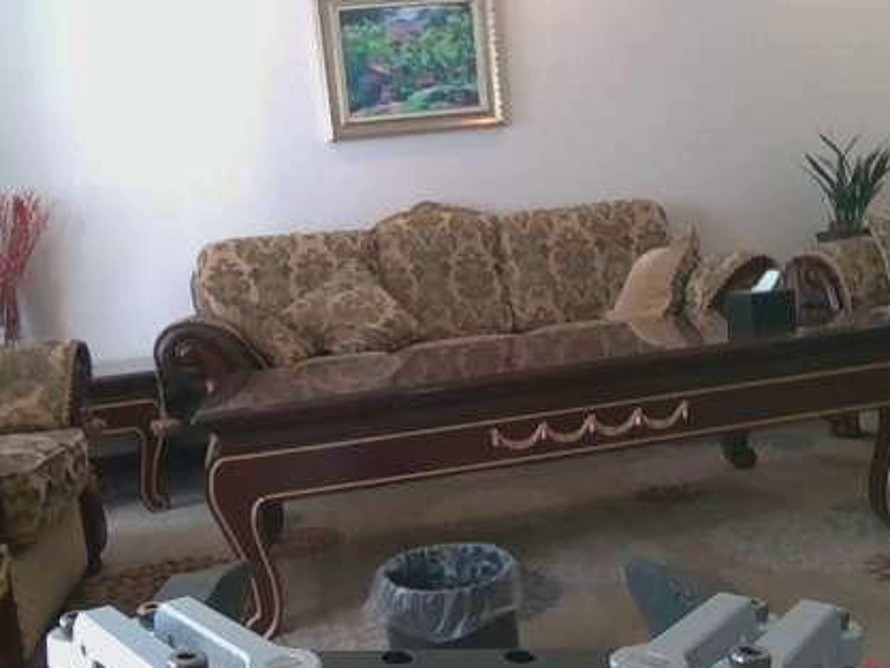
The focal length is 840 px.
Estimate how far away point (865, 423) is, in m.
2.720
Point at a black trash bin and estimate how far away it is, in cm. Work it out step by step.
Location: (442, 596)
Edges: (370, 595), (519, 595)
Apparent size = 519 - 370 = 149 px
Real size: about 23.3 cm
Depth = focal length * real size / apparent size = 840 * 23.3 / 149 = 131.4 cm
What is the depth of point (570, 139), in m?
3.874
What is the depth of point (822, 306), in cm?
288.9
